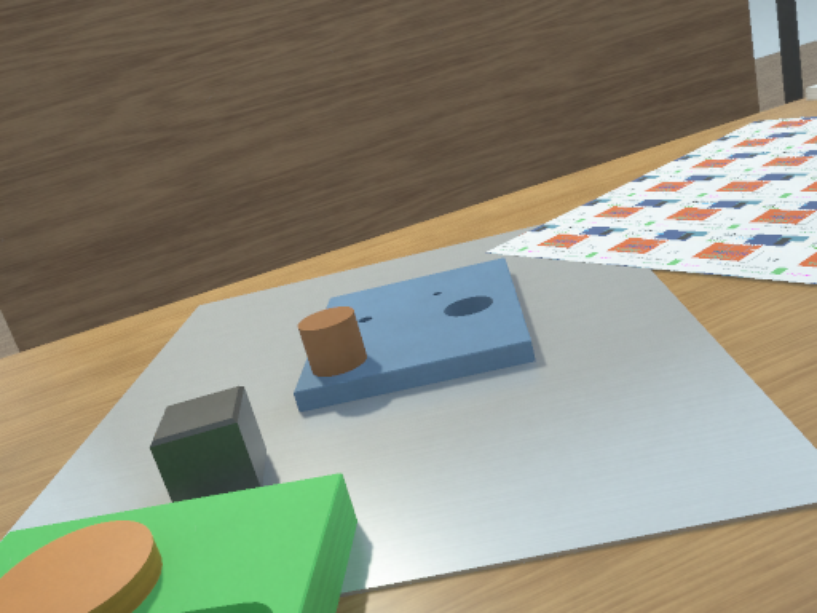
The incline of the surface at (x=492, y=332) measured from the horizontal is 0 degrees.
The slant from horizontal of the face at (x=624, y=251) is 0 degrees.
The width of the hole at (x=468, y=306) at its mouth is 2.3 cm.
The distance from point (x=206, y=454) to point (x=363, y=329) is 12.2 cm.
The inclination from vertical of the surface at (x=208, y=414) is 90 degrees.
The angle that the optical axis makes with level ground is 19 degrees.
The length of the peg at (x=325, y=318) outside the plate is 2.1 cm.
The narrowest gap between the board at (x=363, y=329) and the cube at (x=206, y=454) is 3.0 cm.
